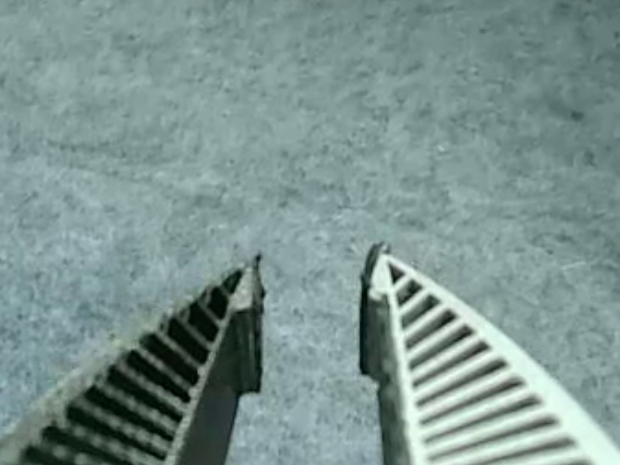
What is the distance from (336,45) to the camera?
10.42 inches

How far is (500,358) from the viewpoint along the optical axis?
0.106m

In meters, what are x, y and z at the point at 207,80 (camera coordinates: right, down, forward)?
(-0.032, -0.048, 0.259)

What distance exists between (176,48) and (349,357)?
0.391 ft

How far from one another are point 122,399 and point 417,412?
0.115 feet

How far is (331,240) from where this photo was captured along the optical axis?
228mm

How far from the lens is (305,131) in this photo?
247 mm

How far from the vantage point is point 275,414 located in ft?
0.668

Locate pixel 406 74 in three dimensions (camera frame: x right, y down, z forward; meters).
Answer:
(0.030, -0.049, 0.257)

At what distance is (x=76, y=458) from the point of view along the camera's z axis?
92 millimetres

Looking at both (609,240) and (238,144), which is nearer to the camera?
(609,240)

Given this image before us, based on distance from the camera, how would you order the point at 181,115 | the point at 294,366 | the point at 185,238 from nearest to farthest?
the point at 294,366 → the point at 185,238 → the point at 181,115

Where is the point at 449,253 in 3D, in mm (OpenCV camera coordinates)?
(37, 6, 224)

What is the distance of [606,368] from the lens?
0.678 feet

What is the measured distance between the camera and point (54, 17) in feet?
0.908

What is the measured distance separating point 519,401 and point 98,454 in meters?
0.048

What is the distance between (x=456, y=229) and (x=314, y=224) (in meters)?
0.039

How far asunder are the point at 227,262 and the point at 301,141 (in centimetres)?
4.5

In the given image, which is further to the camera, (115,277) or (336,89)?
(336,89)

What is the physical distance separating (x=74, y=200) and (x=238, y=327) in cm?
12.7

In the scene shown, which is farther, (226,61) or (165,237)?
(226,61)

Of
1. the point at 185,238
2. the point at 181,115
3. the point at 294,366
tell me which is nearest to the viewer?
the point at 294,366

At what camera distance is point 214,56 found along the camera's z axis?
10.40 inches
